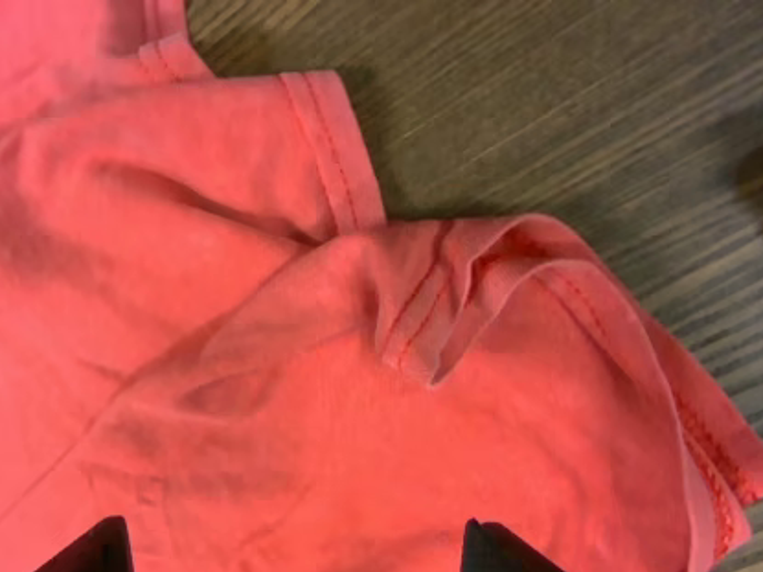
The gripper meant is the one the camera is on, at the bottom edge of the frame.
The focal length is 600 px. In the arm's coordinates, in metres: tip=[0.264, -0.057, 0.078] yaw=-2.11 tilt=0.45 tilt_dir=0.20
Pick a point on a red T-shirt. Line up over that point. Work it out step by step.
Red T-shirt: at (466, 350)
Spot straight below the gripper: (402, 417)
Gap right in the image ≈ 0.019 m
Gap up in the image ≈ 0.023 m
Image right, in the arm's axes = (cos(yaw), sin(yaw)) = (cos(-2.11), sin(-2.11)) = (-0.513, -0.858)
Image up, in the arm's axes = (-sin(yaw), cos(yaw)) = (0.858, -0.513)
Move = gap right × image right + gap up × image up = 0.019 × (-0.513, -0.858) + 0.023 × (0.858, -0.513) = (0.010, -0.028) m
Goal = tip + move = (0.264, -0.057) + (0.010, -0.028) = (0.274, -0.085) m
Length of the move = √(0.010² + (-0.028)²) = 0.030 m
Lined up already (within 0.02 m)? 0.030 ≥ 0.02, so no
